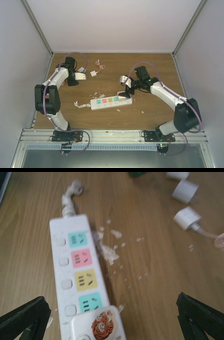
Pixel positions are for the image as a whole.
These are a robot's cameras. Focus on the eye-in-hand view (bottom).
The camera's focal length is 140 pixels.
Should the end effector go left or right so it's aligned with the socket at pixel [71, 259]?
left
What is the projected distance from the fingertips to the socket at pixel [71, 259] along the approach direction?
~0.145 metres
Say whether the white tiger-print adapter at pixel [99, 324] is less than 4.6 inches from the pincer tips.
yes
